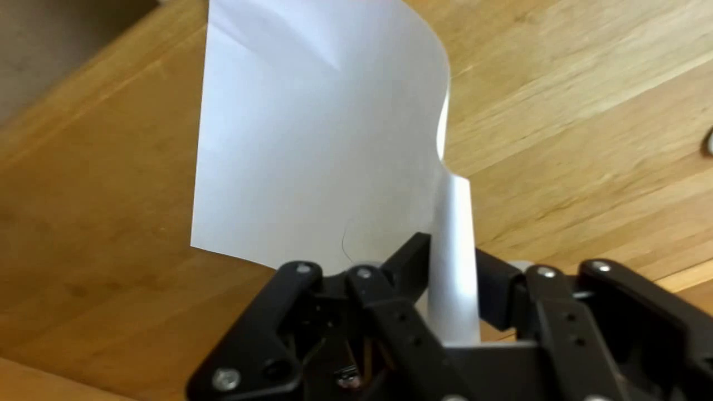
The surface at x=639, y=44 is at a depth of 23.8 cm.
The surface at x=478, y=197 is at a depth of 30.9 cm.
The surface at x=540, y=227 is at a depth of 34.6 cm.
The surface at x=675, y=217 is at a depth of 36.2 cm.
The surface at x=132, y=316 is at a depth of 35.5 cm.
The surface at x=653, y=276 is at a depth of 42.9 cm.
